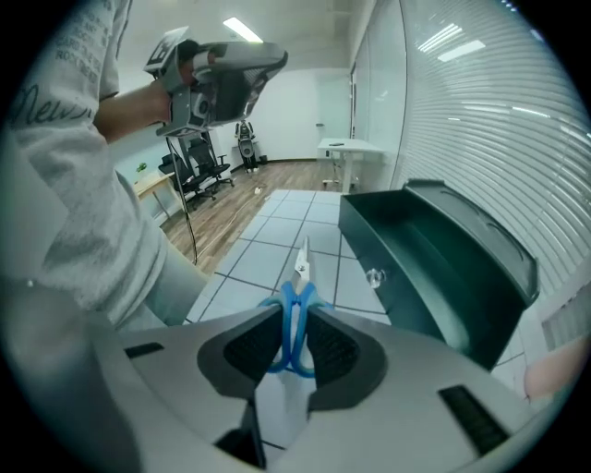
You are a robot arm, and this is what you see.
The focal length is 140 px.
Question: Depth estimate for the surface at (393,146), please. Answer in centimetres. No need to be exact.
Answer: 85 centimetres

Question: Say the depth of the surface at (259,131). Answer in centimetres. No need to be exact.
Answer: 356 centimetres

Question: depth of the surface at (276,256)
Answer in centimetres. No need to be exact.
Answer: 19 centimetres

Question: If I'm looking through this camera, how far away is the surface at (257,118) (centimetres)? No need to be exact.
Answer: 329 centimetres

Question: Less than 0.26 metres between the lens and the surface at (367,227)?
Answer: yes

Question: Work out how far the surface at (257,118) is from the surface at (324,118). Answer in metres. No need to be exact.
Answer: 1.96 metres

